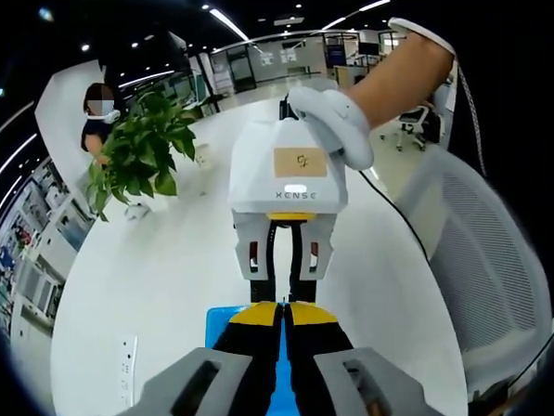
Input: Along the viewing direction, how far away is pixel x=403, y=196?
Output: About 36.0 cm.
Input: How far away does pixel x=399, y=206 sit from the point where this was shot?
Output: About 37.2 cm.
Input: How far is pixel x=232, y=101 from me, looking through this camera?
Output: About 476.3 cm.
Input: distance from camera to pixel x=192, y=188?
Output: About 61.0 cm.
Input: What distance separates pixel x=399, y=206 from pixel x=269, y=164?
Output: About 39.0 cm.
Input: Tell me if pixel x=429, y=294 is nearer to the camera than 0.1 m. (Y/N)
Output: N.
